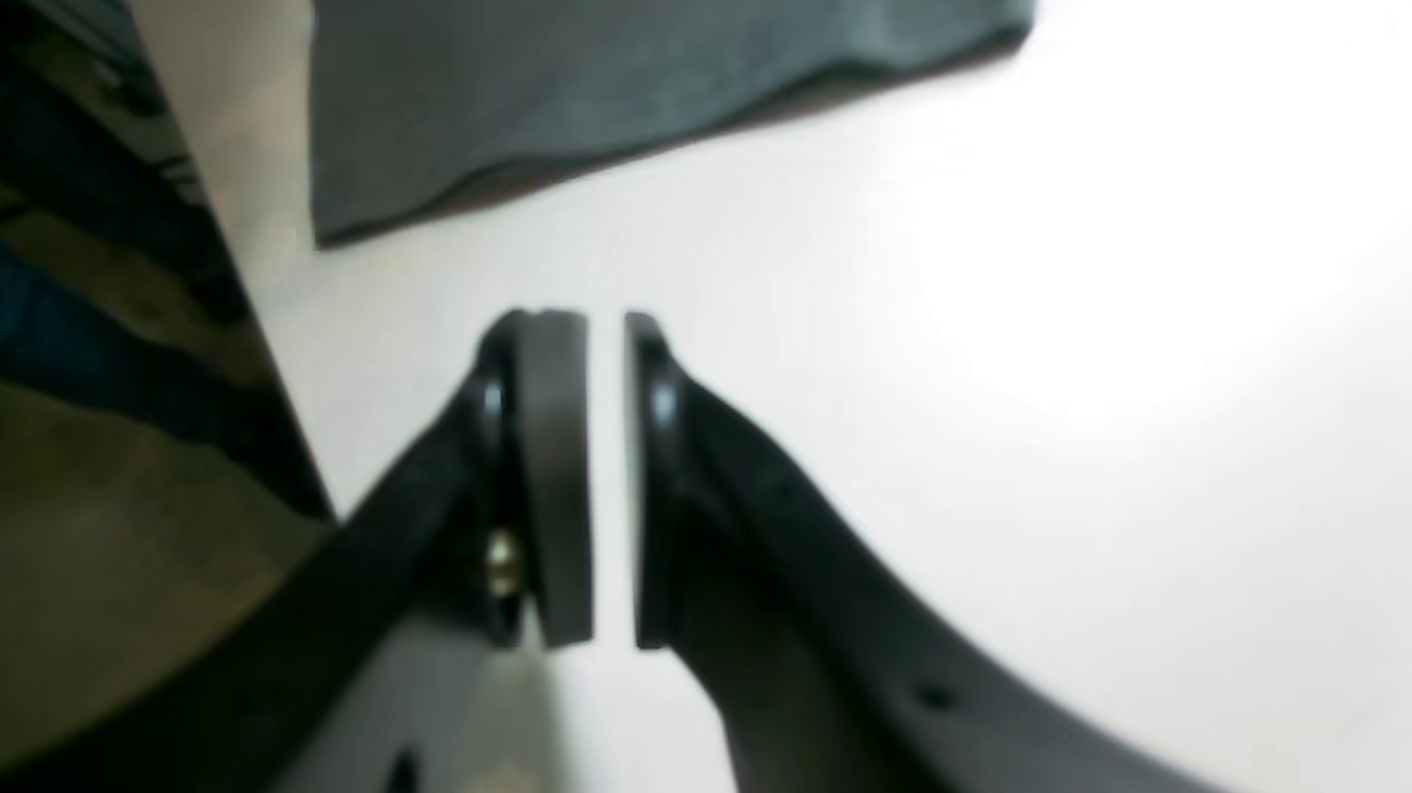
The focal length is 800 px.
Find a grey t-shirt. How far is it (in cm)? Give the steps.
Location: (550, 34)
Endpoints: (314, 71), (924, 71)
Size in the image = 924 - 314 = 610 px
Real size ≈ 15.7 cm
Depth = focal length * real size / size in the image = 800 * 15.7 / 610 = 20.6 cm
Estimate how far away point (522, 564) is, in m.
0.103
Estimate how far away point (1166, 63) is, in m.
0.158
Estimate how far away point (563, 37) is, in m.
0.199
